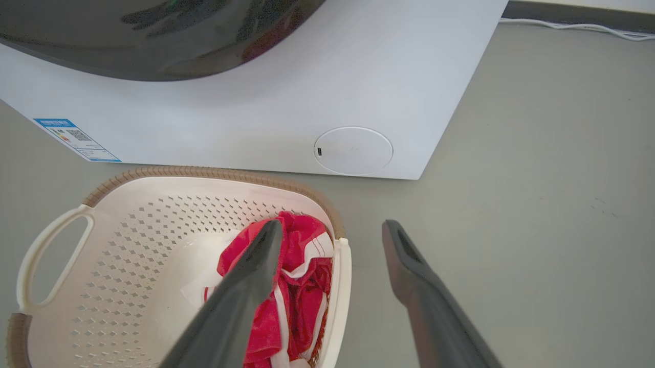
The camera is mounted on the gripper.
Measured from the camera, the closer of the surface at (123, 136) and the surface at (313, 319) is the surface at (313, 319).
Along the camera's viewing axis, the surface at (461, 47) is 22.6 centimetres out.
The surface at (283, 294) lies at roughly 23.8 centimetres from the camera.
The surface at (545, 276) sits 33.6 centimetres from the camera.
